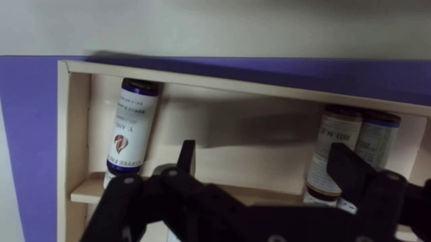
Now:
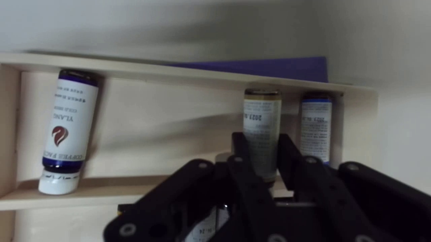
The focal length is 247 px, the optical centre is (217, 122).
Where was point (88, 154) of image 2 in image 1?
[146, 156]
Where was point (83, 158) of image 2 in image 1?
[141, 163]
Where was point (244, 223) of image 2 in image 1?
on the gripper
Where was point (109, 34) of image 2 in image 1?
[173, 36]
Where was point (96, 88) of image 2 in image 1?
[155, 98]
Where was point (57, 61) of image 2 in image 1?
[121, 71]
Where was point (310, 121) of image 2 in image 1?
moved
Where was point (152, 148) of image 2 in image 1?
[205, 157]
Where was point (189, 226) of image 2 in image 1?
on the gripper
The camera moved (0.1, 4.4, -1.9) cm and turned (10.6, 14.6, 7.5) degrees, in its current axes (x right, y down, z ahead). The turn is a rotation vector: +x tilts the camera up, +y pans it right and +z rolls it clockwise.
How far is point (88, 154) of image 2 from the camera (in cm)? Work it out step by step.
Match in image 1: (146, 156)
Lens distortion: small
With the camera's turn undone = (146, 156) rotated by (-10.6, -14.6, -7.5) degrees = (74, 227)
Parallax in y = 227 - 154 = 73 px
Pixels from centre = 227 - 122 = 105 px
Depth = (focal length × move down - pixels from centre × move ahead) / parallax = (247 × 4.4 - 105 × (-1.9)) / 73 = (1086.8 - (-199.5)) / 73 = 1286.3 / 73 = 17.6 cm
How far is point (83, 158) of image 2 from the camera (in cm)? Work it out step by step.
Match in image 1: (141, 163)
Lens distortion: small
With the camera's turn undone = (141, 163) rotated by (-10.6, -14.6, -7.5) degrees = (68, 237)
Parallax in y = 237 - 158 = 79 px
Pixels from centre = 237 - 122 = 115 px
Depth = (focal length × move down - pixels from centre × move ahead) / parallax = (247 × 4.4 - 115 × (-1.9)) / 79 = (1086.8 - (-218.5)) / 79 = 1305.3 / 79 = 16.5 cm
